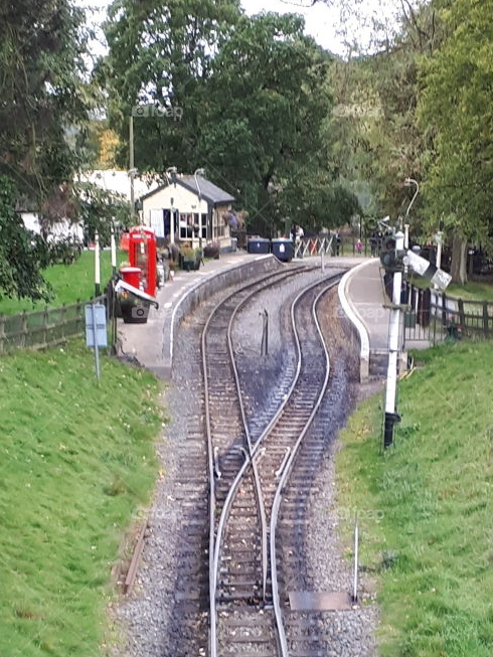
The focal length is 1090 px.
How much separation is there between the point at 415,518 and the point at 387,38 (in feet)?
101

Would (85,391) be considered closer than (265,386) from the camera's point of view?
Yes

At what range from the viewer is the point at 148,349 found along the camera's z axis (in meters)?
35.9

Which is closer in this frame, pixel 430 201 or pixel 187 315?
pixel 430 201

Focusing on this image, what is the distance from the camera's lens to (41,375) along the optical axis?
26537mm

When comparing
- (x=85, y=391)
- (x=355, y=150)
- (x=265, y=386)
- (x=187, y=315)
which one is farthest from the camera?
(x=355, y=150)

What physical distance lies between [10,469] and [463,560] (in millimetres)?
8565

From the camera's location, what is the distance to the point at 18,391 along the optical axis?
24.4m

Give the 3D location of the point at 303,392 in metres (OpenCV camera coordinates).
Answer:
(1.64, 1.85, 31.31)

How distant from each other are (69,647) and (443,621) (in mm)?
5120

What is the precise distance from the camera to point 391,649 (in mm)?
14533

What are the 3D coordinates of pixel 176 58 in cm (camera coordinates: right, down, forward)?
(-475, -1864, 7919)

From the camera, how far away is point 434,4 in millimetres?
39631

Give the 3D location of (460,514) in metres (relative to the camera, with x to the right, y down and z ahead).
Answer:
(3.80, 3.30, 18.90)

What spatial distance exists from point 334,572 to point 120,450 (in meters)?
7.82

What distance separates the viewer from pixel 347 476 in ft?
76.7

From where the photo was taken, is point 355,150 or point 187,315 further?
point 355,150

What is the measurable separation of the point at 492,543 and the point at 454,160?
615 inches

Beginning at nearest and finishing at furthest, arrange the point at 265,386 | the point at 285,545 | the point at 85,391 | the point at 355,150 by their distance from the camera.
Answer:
the point at 285,545
the point at 85,391
the point at 265,386
the point at 355,150

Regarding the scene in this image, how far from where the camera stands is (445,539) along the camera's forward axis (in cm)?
1799

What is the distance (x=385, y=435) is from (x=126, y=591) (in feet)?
31.1

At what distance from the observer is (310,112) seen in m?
80.7

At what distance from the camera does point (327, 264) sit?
70.5 m
